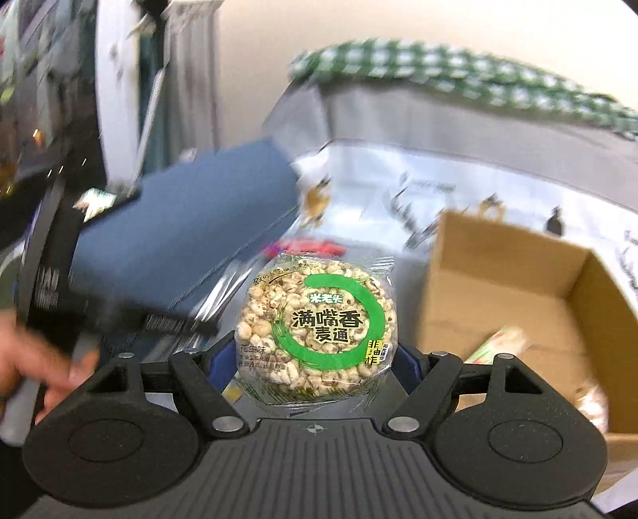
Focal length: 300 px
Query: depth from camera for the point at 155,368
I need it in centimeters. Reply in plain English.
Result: The range from the camera to the point at 155,368 is 8.2 centimeters.
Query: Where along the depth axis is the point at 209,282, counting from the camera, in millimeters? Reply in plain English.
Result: From the viewpoint of this photo, the point at 209,282 is 426 millimeters away.
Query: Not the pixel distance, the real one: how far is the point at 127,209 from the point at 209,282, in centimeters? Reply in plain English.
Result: The distance of the point at 127,209 from the point at 209,282 is about 16.4 centimeters.
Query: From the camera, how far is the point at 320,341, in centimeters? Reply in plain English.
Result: In camera coordinates, the point at 320,341 has a depth of 10.8 centimeters.
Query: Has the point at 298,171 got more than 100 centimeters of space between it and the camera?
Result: No.
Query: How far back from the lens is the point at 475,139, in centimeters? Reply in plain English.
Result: In camera coordinates, the point at 475,139 has a depth of 54.5 centimeters.
